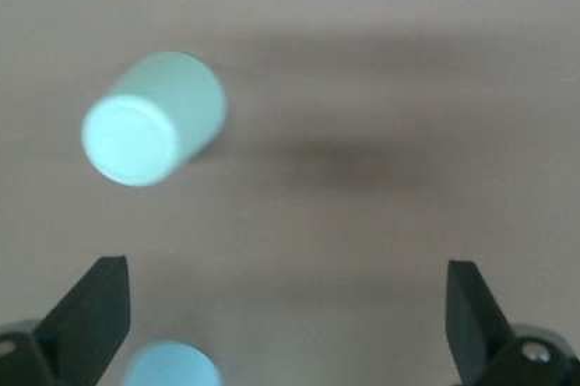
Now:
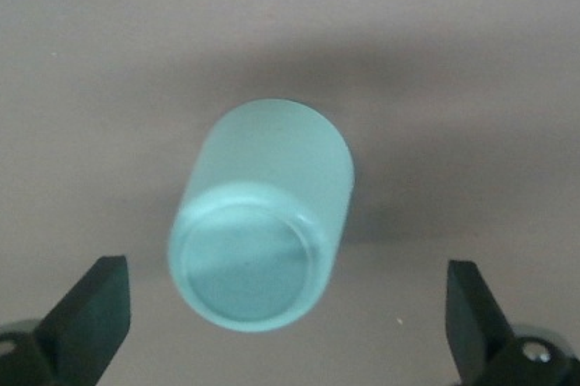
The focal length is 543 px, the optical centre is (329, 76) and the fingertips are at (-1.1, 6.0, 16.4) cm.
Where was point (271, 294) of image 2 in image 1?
[138, 161]
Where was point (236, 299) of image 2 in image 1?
[119, 162]
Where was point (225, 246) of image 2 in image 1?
[115, 129]
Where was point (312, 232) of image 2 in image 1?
[169, 132]
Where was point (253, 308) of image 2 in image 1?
[128, 168]
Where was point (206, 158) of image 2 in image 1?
[120, 81]
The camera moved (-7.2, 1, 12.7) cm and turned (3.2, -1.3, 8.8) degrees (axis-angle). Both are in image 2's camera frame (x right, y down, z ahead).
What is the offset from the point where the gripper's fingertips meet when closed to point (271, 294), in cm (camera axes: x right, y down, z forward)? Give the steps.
In image 1: (138, 161)
Lens distortion: small
With the camera's turn undone = (138, 161) rotated by (-3.2, 1.3, -8.8) degrees = (167, 219)
Disparity in x = 167 - 271 = -104 px
Pixels from centre = 167 - 329 = -162 px
Depth = (focal length × move right - pixels from centre × move ahead) / disparity = (543 × (-7.2) - (-162) × 12.7) / (-104) = (-3909.6 - (-2057.4)) / (-104) = -1852.2 / (-104) = 17.8 cm
Right of the camera = (x - centre x) × depth / focal length = (271 - 329) × 17.8 / 543 = -1.9 cm
Down from the camera = (y - centre y) × depth / focal length = (294 - 76) × 17.8 / 543 = 7.1 cm
From the fingertips = (right, down, depth) - fingertips = (-1.9, 7.1, 17.8) - (-1.1, 6.0, 16.4) = (-0.8, 1.1, 1.4) cm
If I closed now, would that point be between the fingertips? maybe
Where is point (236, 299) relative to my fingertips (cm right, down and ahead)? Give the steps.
In image 1: (119, 162)
Lens distortion: small
With the camera's turn undone = (119, 162) rotated by (-3.2, 1.3, -8.8) degrees = (149, 223)
Disparity in x = 149 - 236 = -87 px
Pixels from centre = 149 - 329 = -180 px
Depth = (focal length × move right - pixels from centre × move ahead) / disparity = (543 × (-7.2) - (-180) × 12.7) / (-87) = (-3909.6 - (-2286)) / (-87) = -1623.6 / (-87) = 18.7 cm
Right of the camera = (x - centre x) × depth / focal length = (236 - 329) × 18.7 / 543 = -3.2 cm
Down from the camera = (y - centre y) × depth / focal length = (299 - 76) × 18.7 / 543 = 7.7 cm
From the fingertips = (right, down, depth) - fingertips = (-3.2, 7.7, 18.7) - (-1.1, 6.0, 16.4) = (-2.1, 1.7, 2.3) cm
If I closed now, would that point be between the fingertips? no
